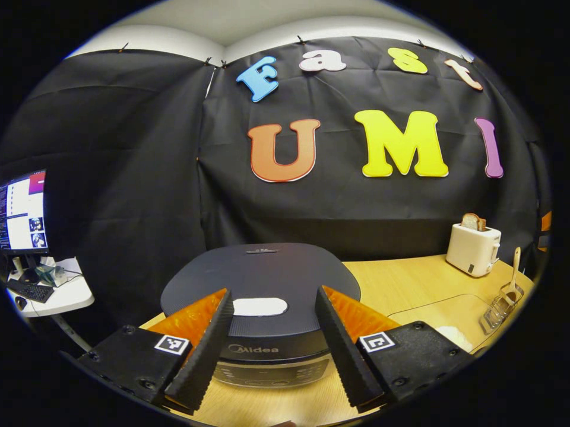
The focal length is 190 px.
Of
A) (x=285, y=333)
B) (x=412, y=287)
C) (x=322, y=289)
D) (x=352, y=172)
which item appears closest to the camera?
(x=285, y=333)

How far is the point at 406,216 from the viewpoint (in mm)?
557

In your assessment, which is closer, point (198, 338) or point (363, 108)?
point (198, 338)

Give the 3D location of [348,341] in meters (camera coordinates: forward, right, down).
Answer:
(0.070, 0.033, 0.073)

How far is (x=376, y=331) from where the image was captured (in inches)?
2.97

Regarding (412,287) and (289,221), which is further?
(289,221)

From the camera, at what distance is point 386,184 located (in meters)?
0.578

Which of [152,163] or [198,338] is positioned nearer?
[198,338]

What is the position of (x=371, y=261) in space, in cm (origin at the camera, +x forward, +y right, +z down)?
(62.2, 32.3, 20.1)

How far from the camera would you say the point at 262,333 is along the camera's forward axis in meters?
0.107

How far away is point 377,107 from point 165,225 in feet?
3.441

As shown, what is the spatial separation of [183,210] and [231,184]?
0.916 ft

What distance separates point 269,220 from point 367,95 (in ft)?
2.327

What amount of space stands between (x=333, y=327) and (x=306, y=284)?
81 millimetres

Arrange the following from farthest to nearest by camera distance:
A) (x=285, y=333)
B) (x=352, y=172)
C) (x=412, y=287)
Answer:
(x=352, y=172) → (x=412, y=287) → (x=285, y=333)

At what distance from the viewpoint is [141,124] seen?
55.2 centimetres

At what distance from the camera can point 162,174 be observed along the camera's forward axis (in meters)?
0.700

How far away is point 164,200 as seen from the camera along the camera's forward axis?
0.718 meters

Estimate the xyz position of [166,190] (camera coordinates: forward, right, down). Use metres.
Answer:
(0.722, -0.533, -0.119)

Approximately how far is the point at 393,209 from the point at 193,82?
1.229 m

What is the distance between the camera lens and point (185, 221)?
815 mm

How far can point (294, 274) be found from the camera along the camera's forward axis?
192 mm

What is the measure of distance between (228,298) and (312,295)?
0.241 feet
